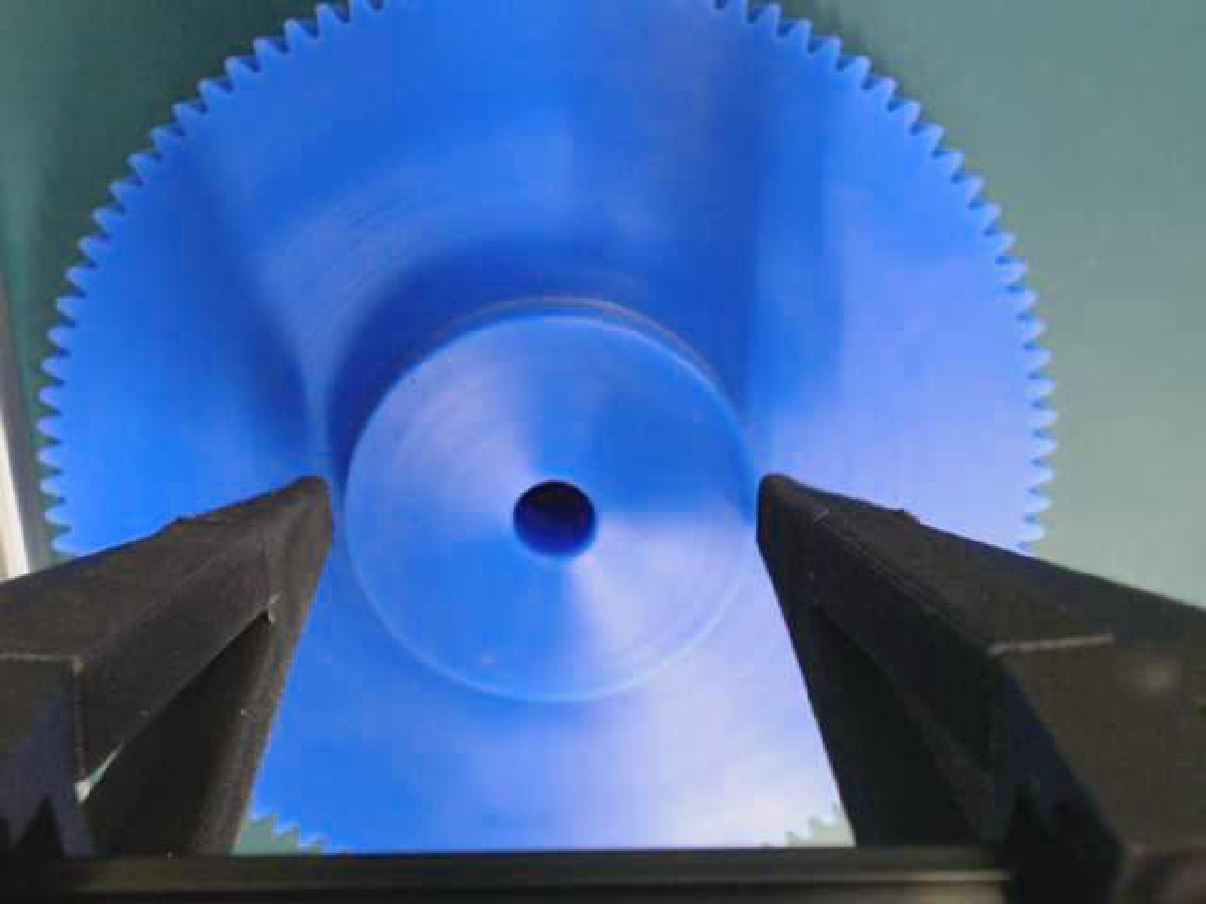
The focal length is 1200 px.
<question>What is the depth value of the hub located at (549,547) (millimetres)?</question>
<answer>176 mm</answer>
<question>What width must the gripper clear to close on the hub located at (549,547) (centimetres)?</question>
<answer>1.2 cm</answer>
